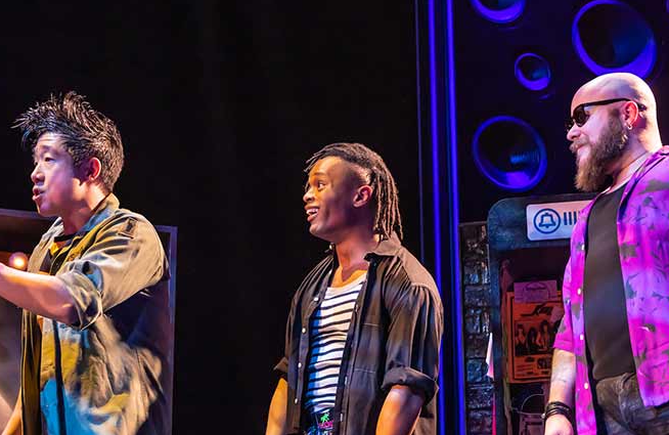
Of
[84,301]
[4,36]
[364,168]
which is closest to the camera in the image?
[84,301]

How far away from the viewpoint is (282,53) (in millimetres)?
4567

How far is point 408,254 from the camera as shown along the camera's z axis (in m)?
3.01

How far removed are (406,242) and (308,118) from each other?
0.74 m

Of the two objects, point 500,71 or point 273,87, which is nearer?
point 500,71

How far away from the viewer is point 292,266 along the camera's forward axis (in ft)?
14.9

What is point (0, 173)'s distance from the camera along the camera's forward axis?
13.3ft

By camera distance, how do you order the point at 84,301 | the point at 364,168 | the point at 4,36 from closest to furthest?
1. the point at 84,301
2. the point at 364,168
3. the point at 4,36

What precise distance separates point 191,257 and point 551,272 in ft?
5.06

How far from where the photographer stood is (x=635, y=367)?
250 cm

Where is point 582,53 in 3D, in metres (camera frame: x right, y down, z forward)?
(0.75, -0.49, 3.58)

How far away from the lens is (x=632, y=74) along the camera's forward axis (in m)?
3.28

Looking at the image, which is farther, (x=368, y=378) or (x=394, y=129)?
(x=394, y=129)

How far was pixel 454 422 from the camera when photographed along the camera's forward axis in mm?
3380

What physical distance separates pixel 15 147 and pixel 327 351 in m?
1.78

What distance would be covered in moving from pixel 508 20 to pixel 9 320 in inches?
78.1

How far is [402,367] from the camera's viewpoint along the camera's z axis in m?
2.68

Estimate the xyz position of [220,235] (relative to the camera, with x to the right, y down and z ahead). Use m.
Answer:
(-0.44, 0.07, 4.45)

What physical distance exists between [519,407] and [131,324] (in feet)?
3.82

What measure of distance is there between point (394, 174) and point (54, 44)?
1.41m

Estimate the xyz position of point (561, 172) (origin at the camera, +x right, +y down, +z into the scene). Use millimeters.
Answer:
(669, -132, 3487)

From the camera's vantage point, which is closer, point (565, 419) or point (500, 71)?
point (565, 419)

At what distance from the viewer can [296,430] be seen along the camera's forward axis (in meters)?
2.82
